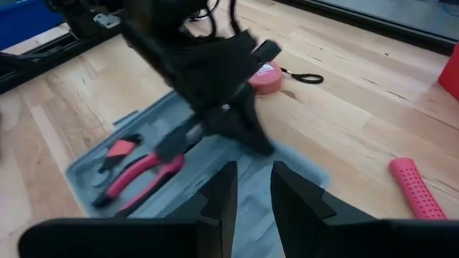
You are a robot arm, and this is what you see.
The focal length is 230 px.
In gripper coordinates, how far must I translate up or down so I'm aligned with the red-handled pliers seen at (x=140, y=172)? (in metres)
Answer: 0.090 m down
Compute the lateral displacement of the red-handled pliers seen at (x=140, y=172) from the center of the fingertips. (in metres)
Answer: 0.119 m to the left
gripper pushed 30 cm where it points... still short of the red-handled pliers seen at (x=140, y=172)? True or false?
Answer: False
